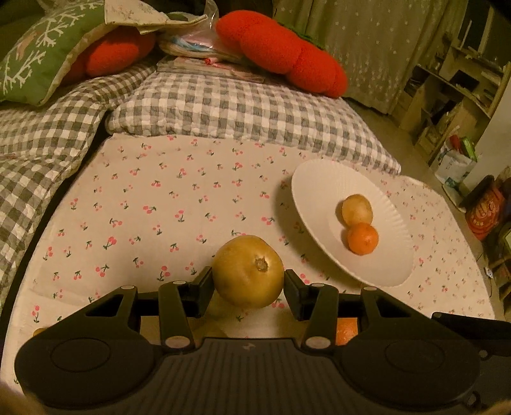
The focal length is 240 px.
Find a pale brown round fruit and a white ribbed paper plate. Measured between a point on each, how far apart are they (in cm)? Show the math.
Pale brown round fruit: at (247, 268), depth: about 13.6 cm
White ribbed paper plate: at (320, 183), depth: about 31.9 cm
Difference across the image: about 12.7 cm
Depth difference = 31.9 - 13.6 = 18.3 cm
Distance = sqrt(difference across the image^2 + depth difference^2) = sqrt(12.7^2 + 18.3^2) = 22.3 cm
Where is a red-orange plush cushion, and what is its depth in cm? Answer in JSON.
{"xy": [270, 45], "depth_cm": 37.9}
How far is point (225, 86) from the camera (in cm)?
39.9
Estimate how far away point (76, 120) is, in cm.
27.5
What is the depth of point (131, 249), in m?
0.237
